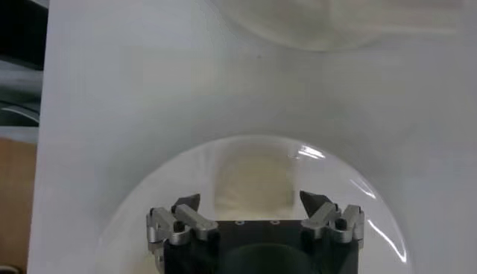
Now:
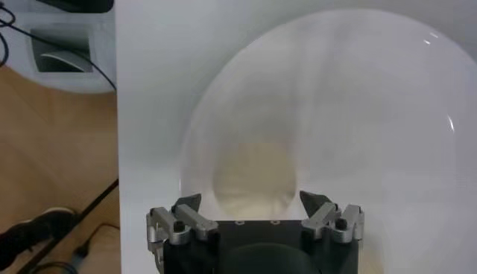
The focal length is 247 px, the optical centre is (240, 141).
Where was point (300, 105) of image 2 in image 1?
[213, 213]
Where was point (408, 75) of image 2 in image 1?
[311, 187]
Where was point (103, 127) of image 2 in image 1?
hidden
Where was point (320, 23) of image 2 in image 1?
[226, 143]
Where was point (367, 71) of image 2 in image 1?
[273, 183]
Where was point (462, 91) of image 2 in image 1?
[359, 202]
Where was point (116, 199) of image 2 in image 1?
hidden
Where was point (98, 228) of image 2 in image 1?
out of view
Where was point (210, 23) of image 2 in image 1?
[131, 134]
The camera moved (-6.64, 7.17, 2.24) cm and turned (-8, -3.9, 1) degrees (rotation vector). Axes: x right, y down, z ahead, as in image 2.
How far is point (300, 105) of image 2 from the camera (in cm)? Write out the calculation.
Match in image 1: (213, 213)
Lens distortion: small
With the camera's turn undone = (213, 213) rotated by (8, 3.9, -1) degrees = (231, 177)
Disparity in y = 177 - 105 = 72 px
Pixels from centre = 177 - 141 = 36 px
Depth = (focal length * move down - pixels from centre * move ahead) / disparity = (247 * 7.17 - 36 * 2.24) / 72 = (1770.99 - 80.64) / 72 = 1690.35 / 72 = 23.5 cm
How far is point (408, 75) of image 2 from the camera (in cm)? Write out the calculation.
Match in image 1: (311, 187)
Lens distortion: small
With the camera's turn undone = (311, 187) rotated by (8, 3.9, -1) degrees = (329, 151)
Disparity in x = 329 - 408 = -79 px
Pixels from centre = 329 - 240 = 89 px
Depth = (focal length * move right - pixels from centre * move ahead) / disparity = (247 * (-6.64) - 89 * 2.24) / (-79) = (-1640.08 - 199.36) / (-79) = -1839.44 / (-79) = 23.3 cm
